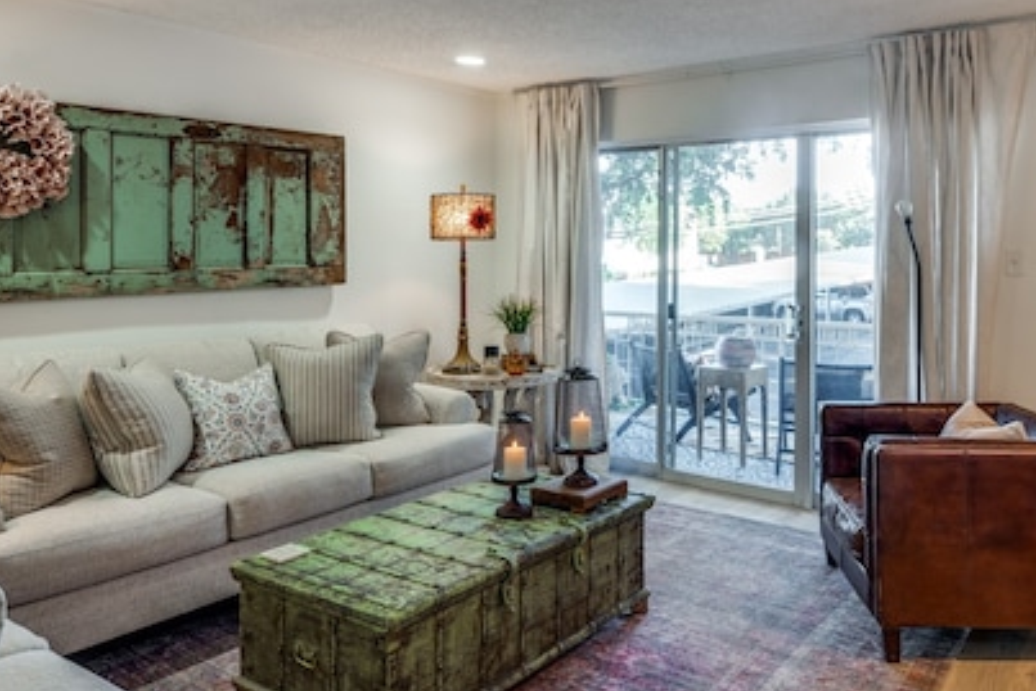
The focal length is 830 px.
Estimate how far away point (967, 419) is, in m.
3.157
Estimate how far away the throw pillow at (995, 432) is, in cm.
285.2
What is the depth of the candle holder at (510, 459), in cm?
280.9
